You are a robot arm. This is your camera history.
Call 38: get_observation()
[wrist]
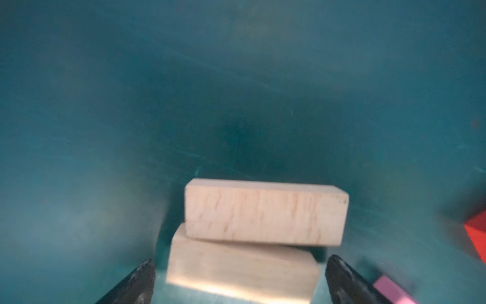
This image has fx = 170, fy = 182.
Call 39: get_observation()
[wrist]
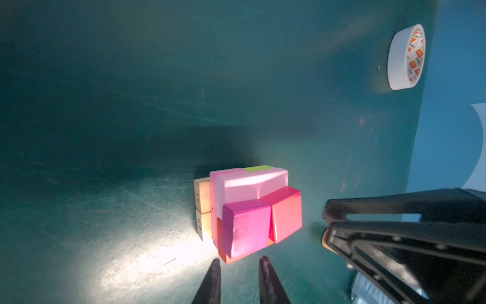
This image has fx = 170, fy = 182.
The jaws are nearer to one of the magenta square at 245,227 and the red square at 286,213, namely the magenta square.
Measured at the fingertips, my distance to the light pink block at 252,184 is 2.0 in.
